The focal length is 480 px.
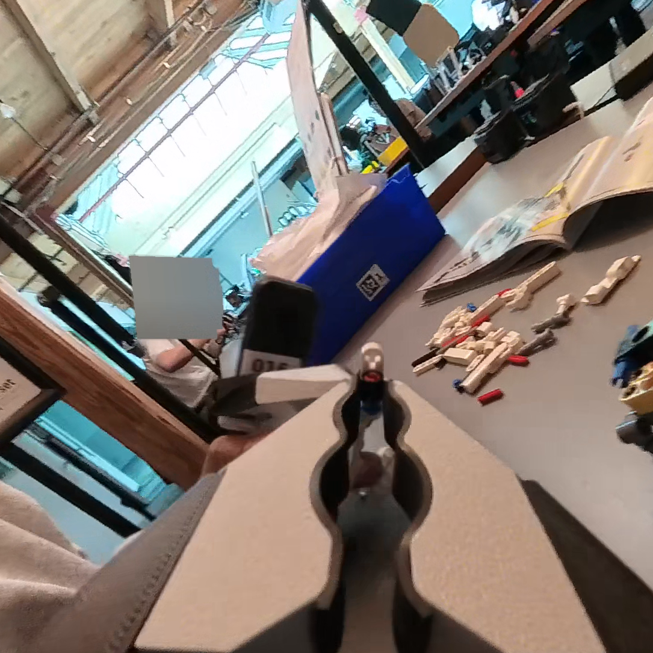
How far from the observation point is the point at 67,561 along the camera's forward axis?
0.939 ft

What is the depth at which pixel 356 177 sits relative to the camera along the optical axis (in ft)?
2.224

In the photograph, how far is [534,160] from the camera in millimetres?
646

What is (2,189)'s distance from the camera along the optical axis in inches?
222.36

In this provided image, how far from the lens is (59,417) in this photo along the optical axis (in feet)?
13.839

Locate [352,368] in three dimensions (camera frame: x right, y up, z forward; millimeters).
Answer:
(32, -54, 566)

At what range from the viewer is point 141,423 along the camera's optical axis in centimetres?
188.8

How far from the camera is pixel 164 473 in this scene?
192.4 centimetres

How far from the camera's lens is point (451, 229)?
70.5 cm

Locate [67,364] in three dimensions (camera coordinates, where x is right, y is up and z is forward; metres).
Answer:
(-0.910, -0.163, 1.824)

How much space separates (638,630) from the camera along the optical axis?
0.055 meters
